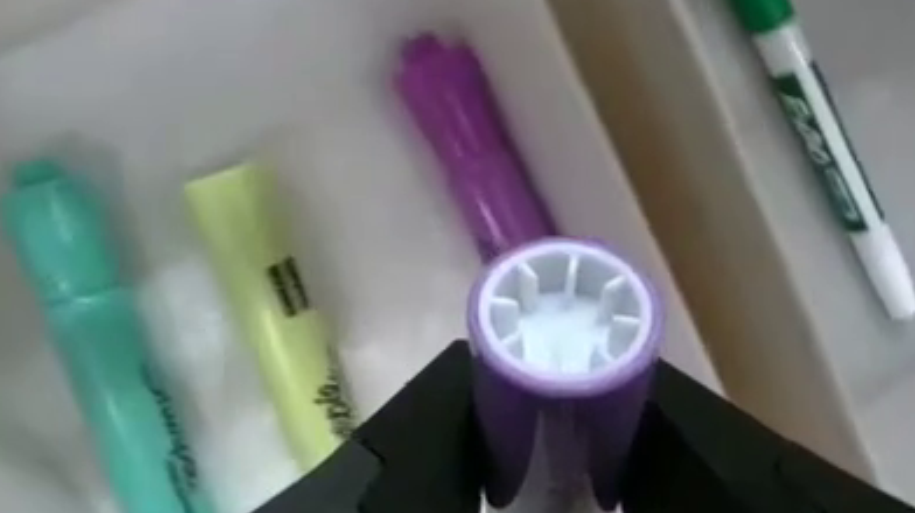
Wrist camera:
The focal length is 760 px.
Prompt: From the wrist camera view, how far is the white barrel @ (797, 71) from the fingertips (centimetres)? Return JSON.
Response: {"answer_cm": 12.0}

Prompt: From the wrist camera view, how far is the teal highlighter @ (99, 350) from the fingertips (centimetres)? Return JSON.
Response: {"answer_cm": 9.8}

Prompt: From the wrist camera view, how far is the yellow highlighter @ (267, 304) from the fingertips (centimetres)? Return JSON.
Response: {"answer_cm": 7.2}

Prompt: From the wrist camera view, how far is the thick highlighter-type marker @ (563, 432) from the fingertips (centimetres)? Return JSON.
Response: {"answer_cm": 3.6}

